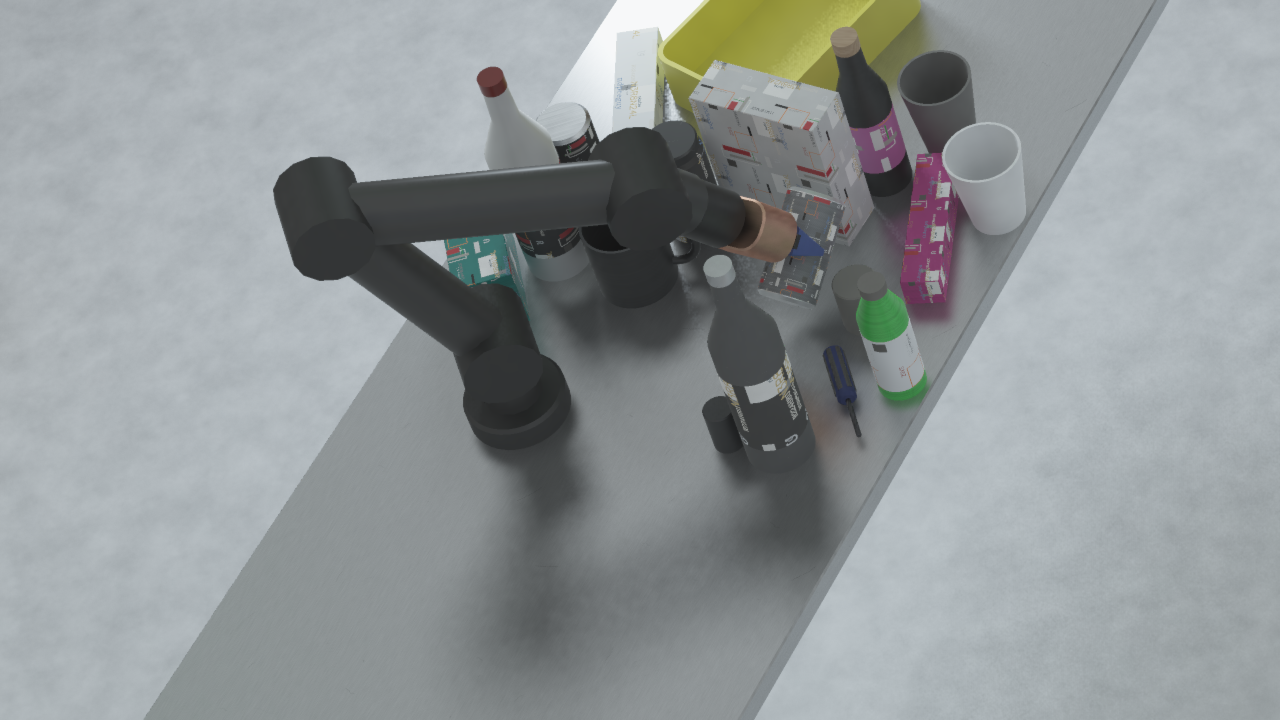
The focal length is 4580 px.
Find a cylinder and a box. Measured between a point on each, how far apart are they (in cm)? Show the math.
Cylinder: pixel (721, 425), depth ≈ 488.5 cm
Box: pixel (780, 140), depth ≈ 497.3 cm
Difference in the image plane ≈ 31.5 cm
Depth difference = 497.3 - 488.5 = 8.8 cm
Total distance = √(difference in the image plane² + depth difference²) = √(31.5² + 8.8²) = 32.7 cm
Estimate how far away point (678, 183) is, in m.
4.74
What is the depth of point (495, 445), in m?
5.00
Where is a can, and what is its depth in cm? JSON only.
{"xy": [804, 271], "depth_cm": 493.8}
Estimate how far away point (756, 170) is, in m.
5.05
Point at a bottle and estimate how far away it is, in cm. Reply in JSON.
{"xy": [870, 118], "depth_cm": 500.8}
